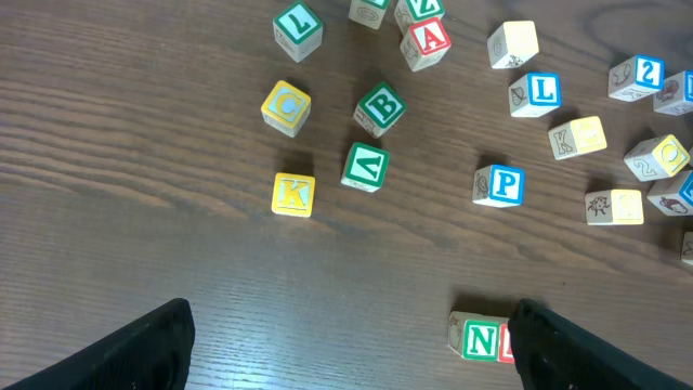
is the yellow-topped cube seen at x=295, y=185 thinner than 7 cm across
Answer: yes
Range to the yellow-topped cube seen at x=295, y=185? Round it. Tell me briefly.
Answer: The yellow-topped cube seen at x=295, y=185 lies at roughly 27 cm from the camera.
